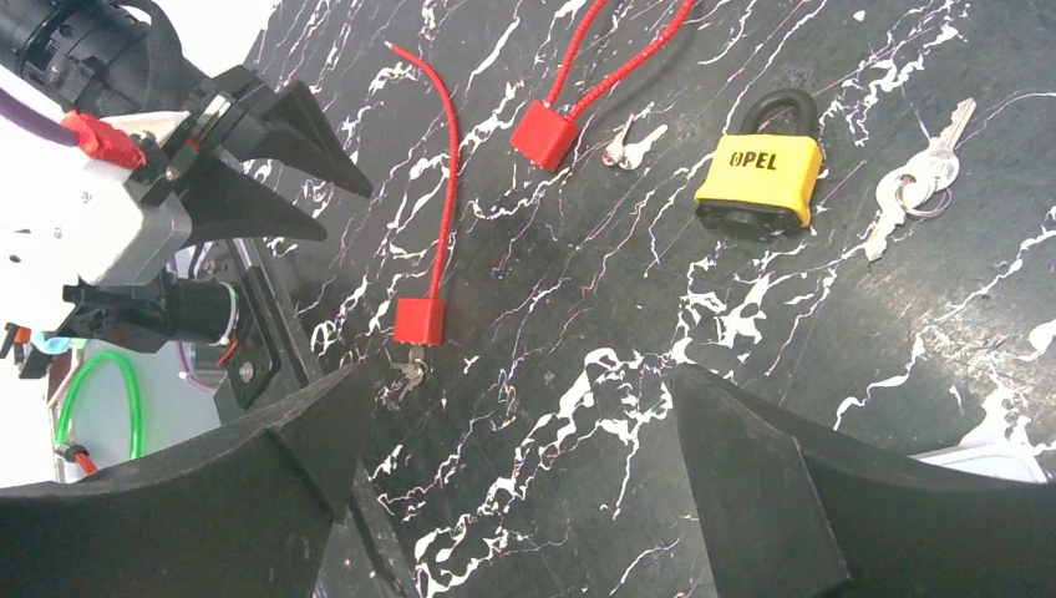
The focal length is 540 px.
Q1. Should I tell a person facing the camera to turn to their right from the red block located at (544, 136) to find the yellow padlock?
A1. No

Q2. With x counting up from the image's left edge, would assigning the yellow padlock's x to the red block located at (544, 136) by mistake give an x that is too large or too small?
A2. Too large

